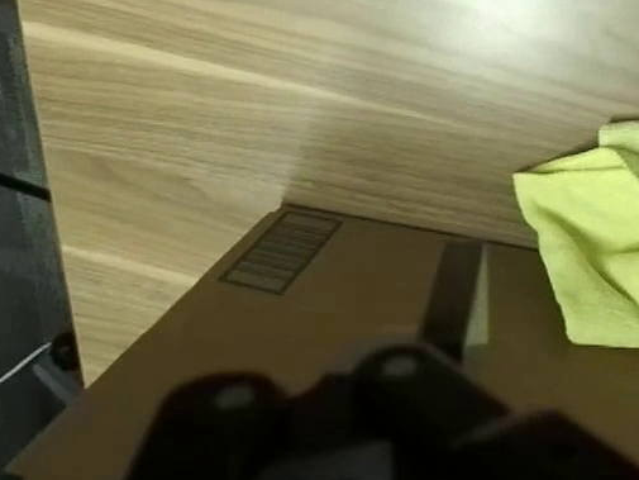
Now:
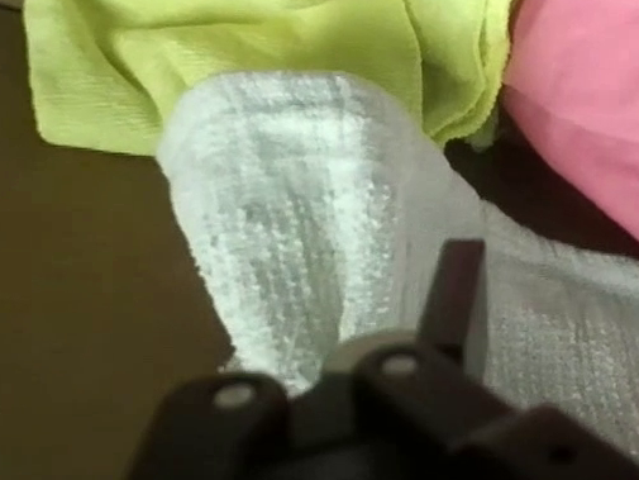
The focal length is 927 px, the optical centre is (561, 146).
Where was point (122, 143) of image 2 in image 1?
[623, 340]
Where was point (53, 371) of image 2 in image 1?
out of view
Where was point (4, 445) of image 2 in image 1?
out of view
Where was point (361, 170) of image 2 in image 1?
out of view
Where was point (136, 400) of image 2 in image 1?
out of view
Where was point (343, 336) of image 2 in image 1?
out of view
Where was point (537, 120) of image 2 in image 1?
out of view
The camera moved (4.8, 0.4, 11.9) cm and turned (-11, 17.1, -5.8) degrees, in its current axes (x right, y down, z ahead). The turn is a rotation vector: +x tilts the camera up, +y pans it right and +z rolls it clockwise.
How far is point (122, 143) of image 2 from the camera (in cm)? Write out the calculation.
In image 1: (623, 340)
Lens distortion: small
Without the rotation = (623, 340) rotated by (11, -17.1, 5.8) degrees = (332, 152)
Parallax in x = 332 - 122 = 210 px
Pixels from centre = 332 - 561 = -229 px
Depth = (focal length * move right - pixels from centre * move ahead) / parallax = (927 * 4.8 - (-229) * 11.9) / 210 = (4449.6 - (-2725.1)) / 210 = 7174.7 / 210 = 34.2 cm
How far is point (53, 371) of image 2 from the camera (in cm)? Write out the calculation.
In image 1: out of view, so can't triangulate
Estimated depth: about 27.0 cm
